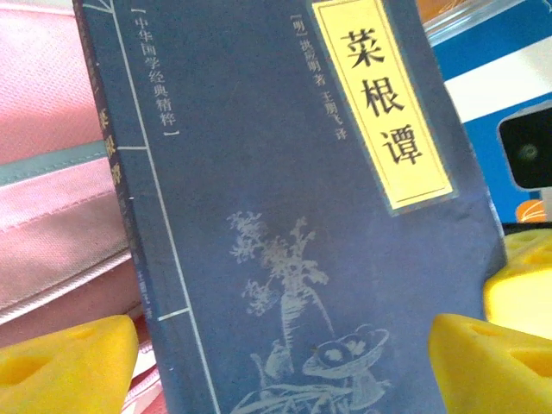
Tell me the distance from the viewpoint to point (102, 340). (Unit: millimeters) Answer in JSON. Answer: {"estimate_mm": 78}
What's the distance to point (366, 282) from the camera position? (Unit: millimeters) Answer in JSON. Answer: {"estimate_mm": 116}
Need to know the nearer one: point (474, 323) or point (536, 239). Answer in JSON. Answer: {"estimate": "point (474, 323)"}
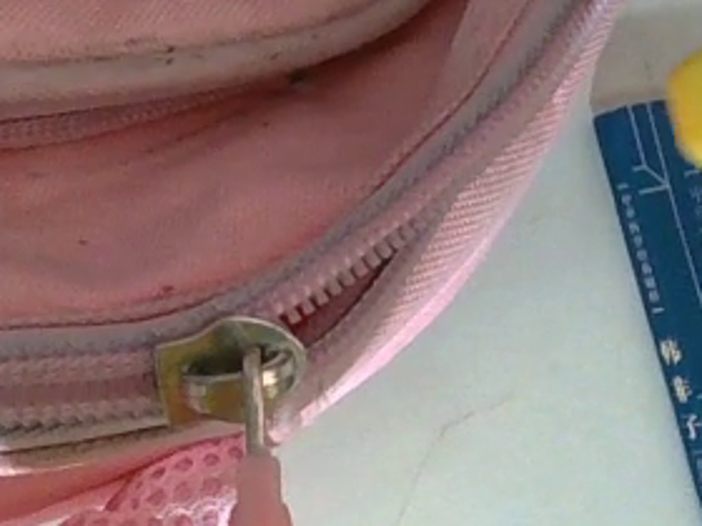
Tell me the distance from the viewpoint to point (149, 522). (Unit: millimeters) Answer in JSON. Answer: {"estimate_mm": 132}
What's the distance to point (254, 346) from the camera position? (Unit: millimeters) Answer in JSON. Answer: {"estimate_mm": 96}
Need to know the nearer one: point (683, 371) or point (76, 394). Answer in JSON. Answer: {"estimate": "point (76, 394)"}
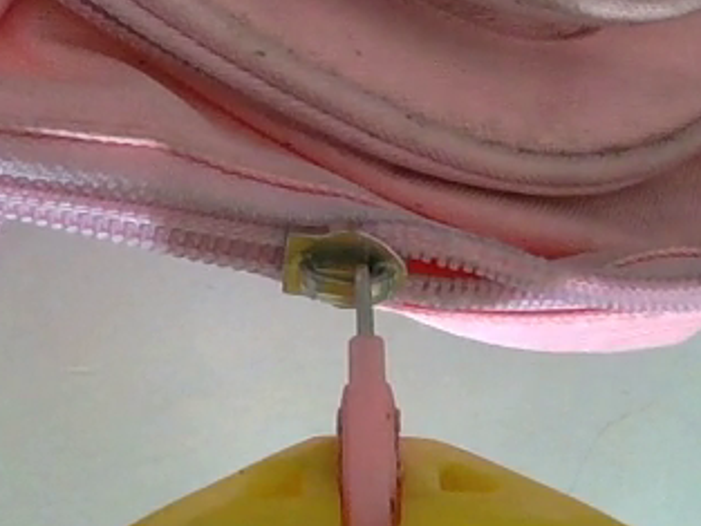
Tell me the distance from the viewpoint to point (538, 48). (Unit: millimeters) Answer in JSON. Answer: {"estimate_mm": 124}
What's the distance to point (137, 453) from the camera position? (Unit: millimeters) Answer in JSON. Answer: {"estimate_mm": 171}
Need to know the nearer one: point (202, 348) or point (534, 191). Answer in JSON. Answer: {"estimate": "point (534, 191)"}
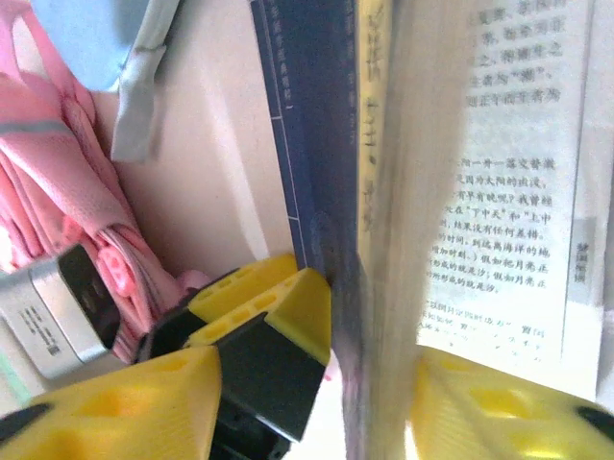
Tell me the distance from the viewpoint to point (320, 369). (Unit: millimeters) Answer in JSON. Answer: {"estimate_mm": 153}
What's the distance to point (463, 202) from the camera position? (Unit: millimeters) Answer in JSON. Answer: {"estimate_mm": 133}
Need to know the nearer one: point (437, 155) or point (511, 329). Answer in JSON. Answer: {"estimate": "point (437, 155)"}
